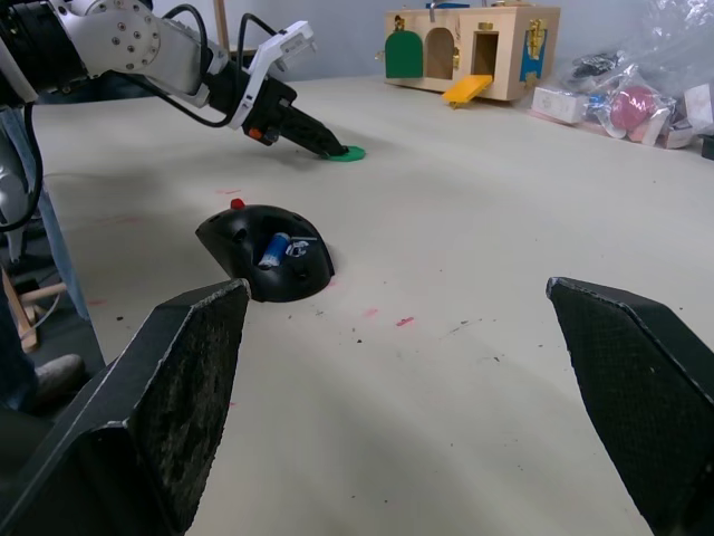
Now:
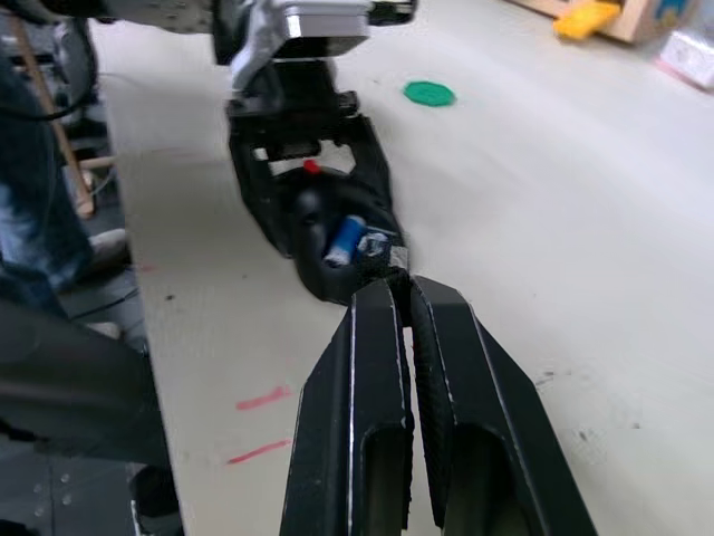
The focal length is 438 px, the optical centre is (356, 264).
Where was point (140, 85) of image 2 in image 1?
[83, 178]
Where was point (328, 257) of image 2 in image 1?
[260, 263]
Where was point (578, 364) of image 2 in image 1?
[488, 312]
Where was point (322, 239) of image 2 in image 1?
[253, 252]
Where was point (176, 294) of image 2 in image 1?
[128, 316]
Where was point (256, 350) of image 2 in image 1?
hidden
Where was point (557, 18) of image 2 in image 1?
[444, 92]
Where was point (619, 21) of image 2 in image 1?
[494, 87]
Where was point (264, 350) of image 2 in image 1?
hidden
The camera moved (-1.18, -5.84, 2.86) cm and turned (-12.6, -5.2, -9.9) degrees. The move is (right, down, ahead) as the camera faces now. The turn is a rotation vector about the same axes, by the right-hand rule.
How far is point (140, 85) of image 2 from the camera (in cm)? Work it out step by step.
Match in image 1: (83, 178)
Lens distortion: small
Corrected for the turn = (83, 178) rotated by (12.6, 5.2, 9.9) degrees = (143, 34)
Disparity in y = 34 − 85 = -51 px
Pixels from centre = 34 − 264 = -230 px
Depth = (focal length × move down − pixels from centre × move ahead) / disparity = (438 × (-5.84) − (-230) × 2.86) / (-51) = (-2557.92 − (-657.8)) / (-51) = -1900.12 / (-51) = 37.3 cm
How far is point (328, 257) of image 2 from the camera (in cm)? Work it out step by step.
Match in image 1: (260, 263)
Lens distortion: small
Corrected for the turn = (260, 263) rotated by (12.6, 5.2, 9.9) degrees = (309, 153)
Disparity in y = 153 − 257 = -104 px
Pixels from centre = 153 − 264 = -111 px
Depth = (focal length × move down − pixels from centre × move ahead) / disparity = (438 × (-5.84) − (-111) × 2.86) / (-104) = (-2557.92 − (-317.46)) / (-104) = -2240.46 / (-104) = 21.5 cm
